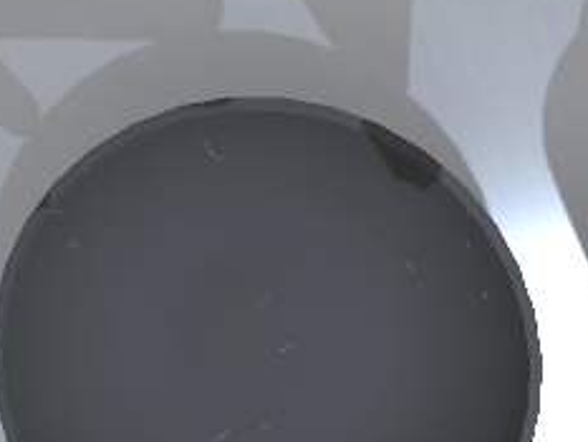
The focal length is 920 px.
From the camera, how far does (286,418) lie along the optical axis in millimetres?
252

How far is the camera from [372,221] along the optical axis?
0.778ft

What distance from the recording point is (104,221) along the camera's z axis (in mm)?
237

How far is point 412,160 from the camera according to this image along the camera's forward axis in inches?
8.25

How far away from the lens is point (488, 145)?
0.779 feet

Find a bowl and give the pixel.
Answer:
[266, 362]

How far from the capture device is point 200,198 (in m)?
0.242
